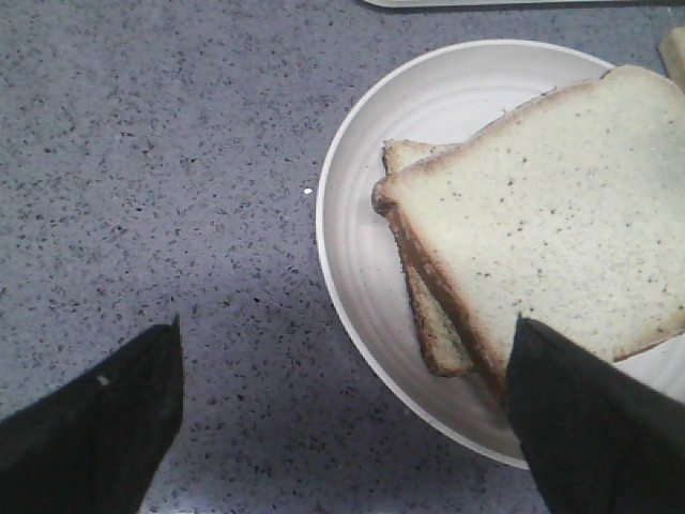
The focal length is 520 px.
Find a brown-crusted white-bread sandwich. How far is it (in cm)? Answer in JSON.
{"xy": [550, 220], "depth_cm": 20.2}
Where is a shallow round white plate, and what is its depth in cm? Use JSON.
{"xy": [453, 90], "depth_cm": 26.6}
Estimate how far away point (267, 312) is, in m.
0.230
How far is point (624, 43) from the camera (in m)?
0.305
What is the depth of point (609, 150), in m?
0.211
